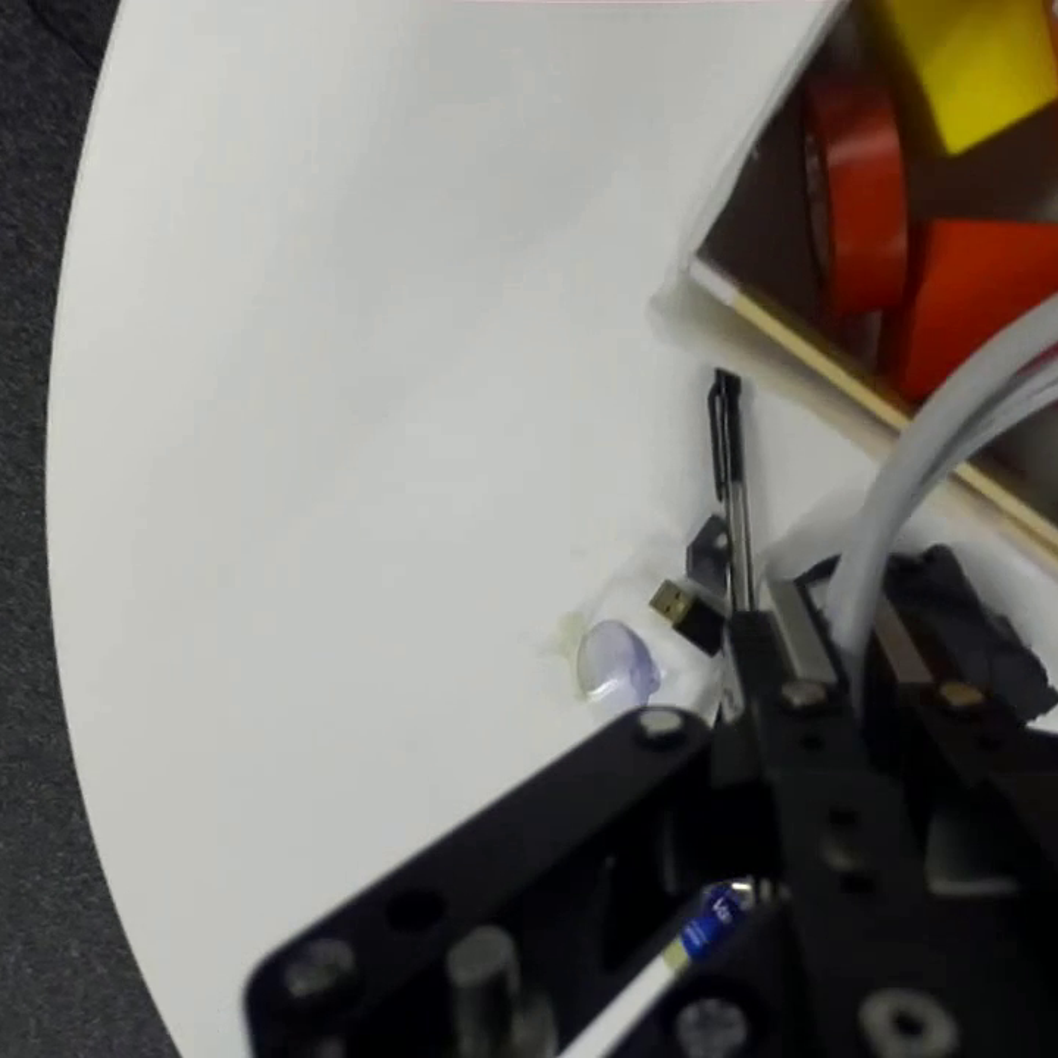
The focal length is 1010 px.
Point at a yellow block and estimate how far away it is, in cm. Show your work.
Pixel: (970, 46)
Opposite edges: (898, 78), (1052, 57)
Apparent size = sqrt((1052 - 898)**2 + (78 - 57)**2) = 155 px
True size ~ 3.8 cm
Distance from the camera = focal length * true size / apparent size = 1010 * 3.8 / 155 = 24.8 cm
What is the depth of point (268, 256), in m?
0.342
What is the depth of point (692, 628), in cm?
36.5
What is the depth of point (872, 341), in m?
0.316
